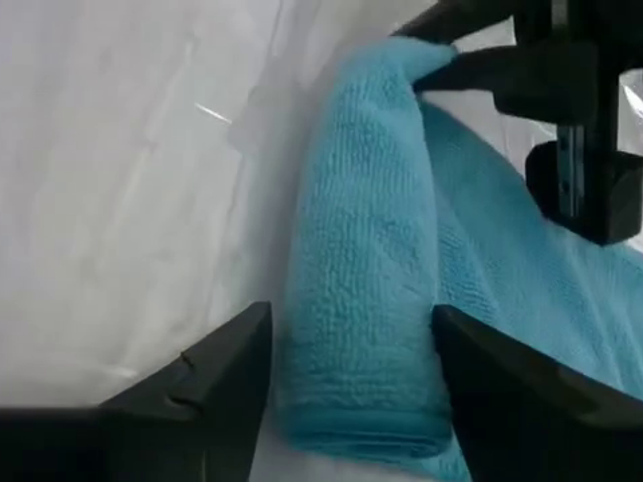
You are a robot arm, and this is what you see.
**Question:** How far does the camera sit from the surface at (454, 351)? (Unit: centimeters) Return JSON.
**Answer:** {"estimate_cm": 9.1}

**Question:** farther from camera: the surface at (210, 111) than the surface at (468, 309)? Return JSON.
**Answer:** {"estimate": false}

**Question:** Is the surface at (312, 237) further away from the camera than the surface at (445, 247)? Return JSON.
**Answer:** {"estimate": false}

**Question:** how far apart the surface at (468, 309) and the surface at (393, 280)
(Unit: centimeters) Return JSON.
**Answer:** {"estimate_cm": 6.1}

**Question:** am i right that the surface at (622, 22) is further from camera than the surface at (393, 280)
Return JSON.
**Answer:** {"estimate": true}

